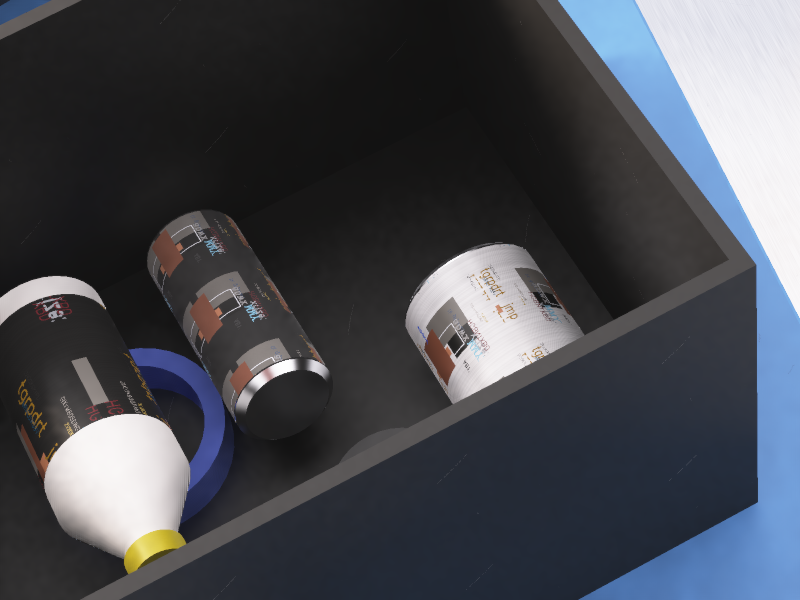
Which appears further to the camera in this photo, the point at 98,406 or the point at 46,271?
the point at 46,271

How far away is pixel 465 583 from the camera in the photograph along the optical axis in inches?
40.81

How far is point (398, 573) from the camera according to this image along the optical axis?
39.25 inches

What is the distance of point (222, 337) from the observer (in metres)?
1.136

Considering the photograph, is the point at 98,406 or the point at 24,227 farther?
the point at 24,227

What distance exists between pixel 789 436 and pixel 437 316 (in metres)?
0.188

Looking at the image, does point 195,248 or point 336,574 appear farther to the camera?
point 195,248

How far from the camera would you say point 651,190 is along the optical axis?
1002 mm

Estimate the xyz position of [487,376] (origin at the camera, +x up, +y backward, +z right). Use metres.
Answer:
(-0.037, -1.102, 0.042)

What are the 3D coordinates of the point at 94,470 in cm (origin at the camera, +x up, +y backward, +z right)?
(-7.9, -105.5, -14.2)

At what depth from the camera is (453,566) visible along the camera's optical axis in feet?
3.338

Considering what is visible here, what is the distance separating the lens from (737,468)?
108.3cm

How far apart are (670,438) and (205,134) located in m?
0.312

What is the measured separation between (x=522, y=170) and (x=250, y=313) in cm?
17.9

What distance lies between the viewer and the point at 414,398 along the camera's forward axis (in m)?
1.179

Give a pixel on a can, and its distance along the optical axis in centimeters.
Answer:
(239,325), 113.4 centimeters

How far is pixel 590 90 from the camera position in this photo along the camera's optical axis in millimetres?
1016

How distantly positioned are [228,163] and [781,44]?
100.6 centimetres
